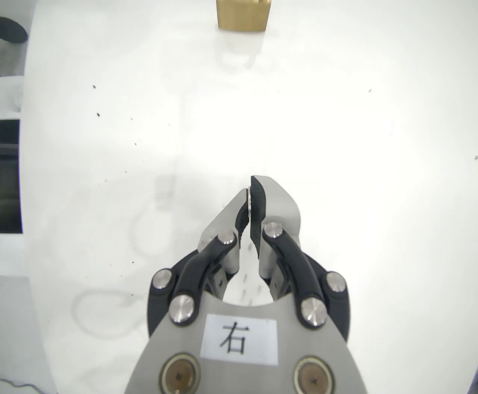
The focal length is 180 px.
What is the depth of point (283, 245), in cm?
7.6
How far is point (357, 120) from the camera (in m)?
0.167
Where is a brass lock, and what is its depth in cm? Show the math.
Location: (243, 16)
Opposite edges: (217, 16), (268, 16)
Size in pixels = 268 - 217 = 51 px
Actual size ~ 4.4 cm
Distance = focal length * actual size / size in pixels = 180 * 4.4 / 51 = 15.5 cm
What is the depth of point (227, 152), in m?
0.159
